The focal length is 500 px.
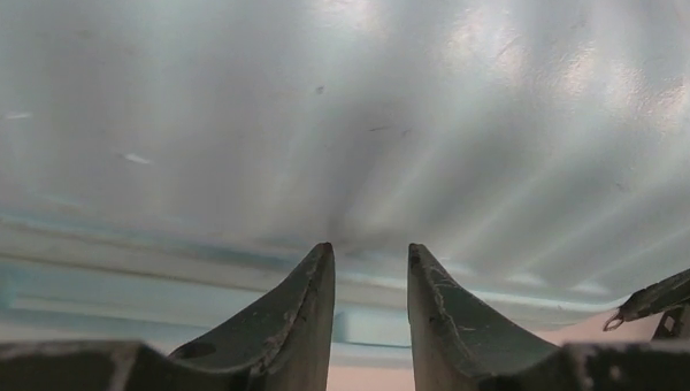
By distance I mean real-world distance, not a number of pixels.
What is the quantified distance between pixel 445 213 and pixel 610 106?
0.162ft

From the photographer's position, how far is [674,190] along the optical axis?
127mm

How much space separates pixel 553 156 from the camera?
11.7 cm

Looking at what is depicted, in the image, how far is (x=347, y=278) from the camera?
6.62 inches

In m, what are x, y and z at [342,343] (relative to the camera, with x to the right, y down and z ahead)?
(-0.001, 0.066, 0.220)

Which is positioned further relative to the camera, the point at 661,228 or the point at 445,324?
the point at 661,228

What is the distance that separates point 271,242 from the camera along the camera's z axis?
0.15m

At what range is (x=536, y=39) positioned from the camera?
4.07 inches

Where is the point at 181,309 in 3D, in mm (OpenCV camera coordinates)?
(-64, 45, 198)

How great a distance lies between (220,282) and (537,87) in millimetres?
122

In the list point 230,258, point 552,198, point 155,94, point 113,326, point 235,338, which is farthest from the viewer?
point 113,326

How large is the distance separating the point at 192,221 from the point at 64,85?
0.165 feet

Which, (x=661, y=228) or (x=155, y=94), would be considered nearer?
(x=155, y=94)

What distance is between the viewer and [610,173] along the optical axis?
0.12 metres

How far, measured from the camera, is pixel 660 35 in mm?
115

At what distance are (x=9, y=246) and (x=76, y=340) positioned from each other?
0.183 feet

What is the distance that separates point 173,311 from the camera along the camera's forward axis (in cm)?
19.9

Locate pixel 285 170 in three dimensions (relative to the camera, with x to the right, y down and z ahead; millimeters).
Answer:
(-14, -6, 121)

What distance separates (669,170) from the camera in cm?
12.3

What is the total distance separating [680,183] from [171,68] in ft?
0.42

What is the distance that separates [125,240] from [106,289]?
0.161 feet

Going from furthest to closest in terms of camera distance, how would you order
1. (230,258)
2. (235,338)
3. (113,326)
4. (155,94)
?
(113,326) → (230,258) → (155,94) → (235,338)

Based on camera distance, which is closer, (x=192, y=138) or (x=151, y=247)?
(x=192, y=138)
